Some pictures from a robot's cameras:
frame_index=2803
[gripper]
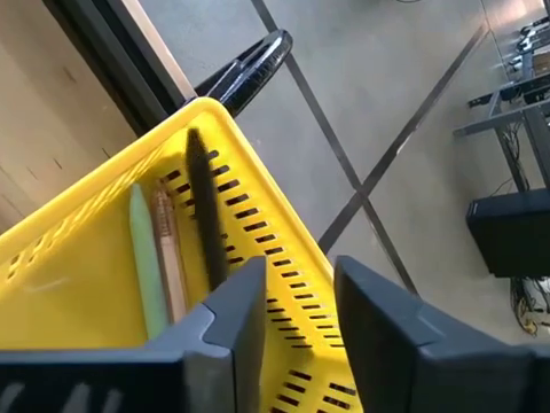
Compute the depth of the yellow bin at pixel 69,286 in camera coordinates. Its depth is about 0.141 m.
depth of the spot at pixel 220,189 Close to 0.155 m.
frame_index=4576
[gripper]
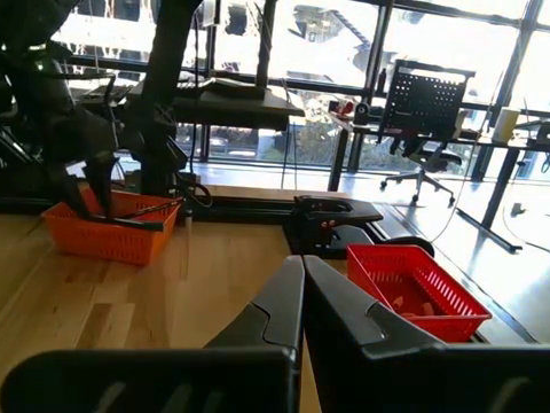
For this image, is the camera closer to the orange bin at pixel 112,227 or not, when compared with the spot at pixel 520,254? yes
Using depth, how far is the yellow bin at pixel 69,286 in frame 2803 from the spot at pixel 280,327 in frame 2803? I get 0.102 m.
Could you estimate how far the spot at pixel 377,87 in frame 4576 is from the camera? It's roughly 3.569 m from the lens.
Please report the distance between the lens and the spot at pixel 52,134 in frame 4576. About 0.418 m.
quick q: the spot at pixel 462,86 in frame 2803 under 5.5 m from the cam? yes
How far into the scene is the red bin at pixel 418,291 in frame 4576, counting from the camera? Its depth is about 0.497 m.
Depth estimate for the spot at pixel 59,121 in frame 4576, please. 0.417 m or so.
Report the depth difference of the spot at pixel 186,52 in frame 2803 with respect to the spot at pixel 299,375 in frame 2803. It's 1.030 m deeper.
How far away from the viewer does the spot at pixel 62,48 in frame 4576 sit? Looks like 0.424 m.
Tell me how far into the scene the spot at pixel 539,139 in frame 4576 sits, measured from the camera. Somewhere near 2.524 m.
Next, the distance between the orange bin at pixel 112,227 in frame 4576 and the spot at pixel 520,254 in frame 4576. roughly 3.037 m
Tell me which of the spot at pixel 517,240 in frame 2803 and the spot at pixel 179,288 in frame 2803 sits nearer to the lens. The spot at pixel 179,288 in frame 2803 is closer.
